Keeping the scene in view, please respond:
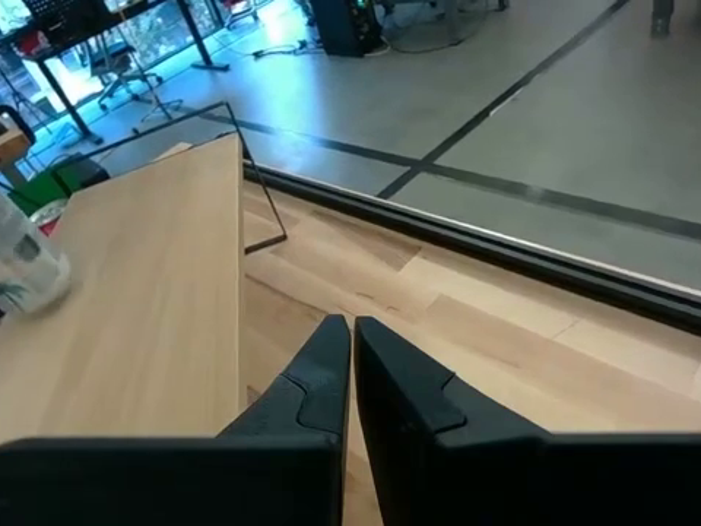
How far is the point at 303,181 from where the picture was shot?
1.941ft

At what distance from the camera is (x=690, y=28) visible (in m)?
2.274

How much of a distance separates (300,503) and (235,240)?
0.288 m

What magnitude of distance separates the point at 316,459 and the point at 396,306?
397mm

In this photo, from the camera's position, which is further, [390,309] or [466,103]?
[466,103]

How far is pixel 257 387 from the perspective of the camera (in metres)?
0.392

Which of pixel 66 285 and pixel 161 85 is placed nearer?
pixel 66 285

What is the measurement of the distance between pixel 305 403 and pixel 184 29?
3081 mm

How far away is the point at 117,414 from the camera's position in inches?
9.02

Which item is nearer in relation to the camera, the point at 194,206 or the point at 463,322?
the point at 194,206

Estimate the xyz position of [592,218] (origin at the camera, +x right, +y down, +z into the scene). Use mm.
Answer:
(780, -145, 1595)

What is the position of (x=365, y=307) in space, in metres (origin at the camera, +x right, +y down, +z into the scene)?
(0.013, 0.040, 0.435)

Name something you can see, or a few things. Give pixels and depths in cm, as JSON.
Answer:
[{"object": "plank", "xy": [129, 322], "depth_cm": 27.9}]

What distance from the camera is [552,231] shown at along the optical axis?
1.596 meters

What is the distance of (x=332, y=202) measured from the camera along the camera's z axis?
1.804ft

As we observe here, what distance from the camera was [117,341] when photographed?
26.9 centimetres

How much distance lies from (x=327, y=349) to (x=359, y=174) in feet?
6.702

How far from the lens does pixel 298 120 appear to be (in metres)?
2.625
